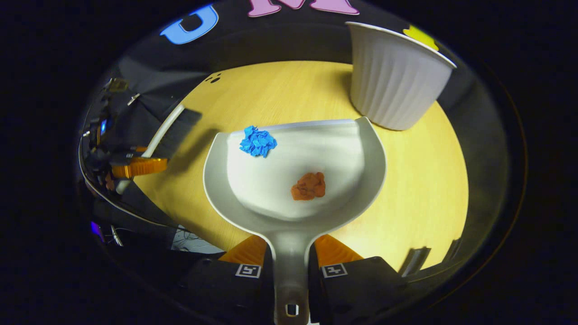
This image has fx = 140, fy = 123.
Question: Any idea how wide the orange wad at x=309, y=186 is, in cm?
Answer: My estimate is 3.9 centimeters.

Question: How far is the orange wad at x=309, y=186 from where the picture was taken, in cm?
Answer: Depth: 15.9 centimeters.

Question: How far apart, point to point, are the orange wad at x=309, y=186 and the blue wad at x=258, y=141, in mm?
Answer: Close to 90 millimeters.

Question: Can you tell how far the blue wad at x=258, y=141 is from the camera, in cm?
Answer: 17.9 centimeters.

